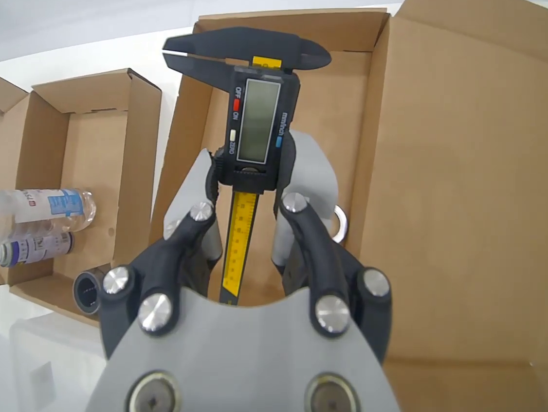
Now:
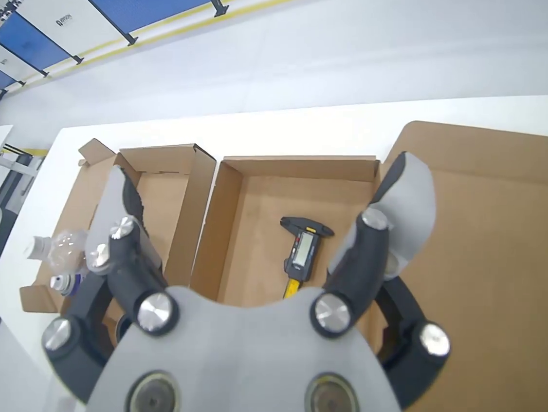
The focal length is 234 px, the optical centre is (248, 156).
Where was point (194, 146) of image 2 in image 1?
[129, 71]
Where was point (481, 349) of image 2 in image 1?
[454, 259]
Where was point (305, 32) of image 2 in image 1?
out of view
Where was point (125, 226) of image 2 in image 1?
moved
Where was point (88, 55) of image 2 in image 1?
out of view
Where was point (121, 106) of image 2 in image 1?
[39, 40]
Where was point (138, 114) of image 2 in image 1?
[62, 49]
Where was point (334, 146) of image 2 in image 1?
hidden
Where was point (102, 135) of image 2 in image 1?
[11, 74]
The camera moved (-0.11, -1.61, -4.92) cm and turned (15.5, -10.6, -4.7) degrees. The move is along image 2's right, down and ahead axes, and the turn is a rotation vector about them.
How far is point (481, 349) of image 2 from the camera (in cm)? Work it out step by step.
Same point in image 1: (454, 259)
Lens distortion: too large to triangulate
Depth ~ 16.9 cm
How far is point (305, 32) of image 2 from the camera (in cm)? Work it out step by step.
Same point in image 1: out of view, so can't triangulate
Depth ~ 167.9 cm
